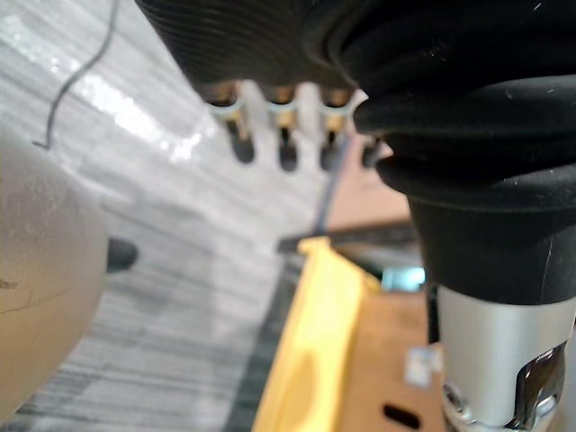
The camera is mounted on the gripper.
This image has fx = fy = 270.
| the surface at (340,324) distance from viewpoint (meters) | 0.61 |
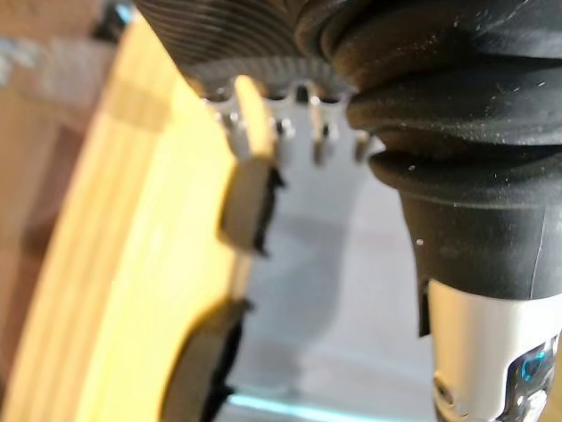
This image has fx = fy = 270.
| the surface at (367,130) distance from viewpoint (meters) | 0.07 |
